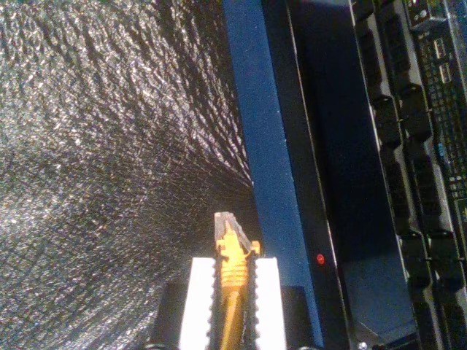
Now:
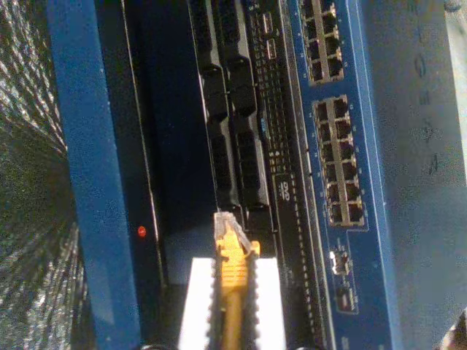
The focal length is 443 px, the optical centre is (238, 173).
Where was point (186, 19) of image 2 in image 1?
[355, 56]
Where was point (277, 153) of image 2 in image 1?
[459, 177]
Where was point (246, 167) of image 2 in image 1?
[425, 193]
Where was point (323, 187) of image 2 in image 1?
out of view
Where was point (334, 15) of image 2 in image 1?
out of view
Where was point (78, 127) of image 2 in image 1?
[260, 164]
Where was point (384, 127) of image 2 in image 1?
out of view
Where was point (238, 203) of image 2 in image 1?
[418, 230]
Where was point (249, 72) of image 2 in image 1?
[423, 98]
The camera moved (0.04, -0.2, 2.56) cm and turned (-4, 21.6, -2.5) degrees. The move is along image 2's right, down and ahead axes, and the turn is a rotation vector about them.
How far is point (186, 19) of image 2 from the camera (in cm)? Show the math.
In image 1: (355, 56)
Lens distortion: small
With the camera's turn undone = (355, 56) rotated by (4, -21.6, 2.5) degrees = (191, 27)
Parallax in y = 27 - 19 = 8 px, too small to triangulate
Depth by eye ≈ 37.3 cm
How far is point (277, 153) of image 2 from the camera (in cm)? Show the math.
In image 1: (459, 177)
Lens distortion: small
With the camera's turn undone = (459, 177) rotated by (4, -21.6, 2.5) degrees = (277, 152)
Parallax in y = 152 - 153 = -1 px, too small to triangulate
Depth by eye ≈ 32.4 cm
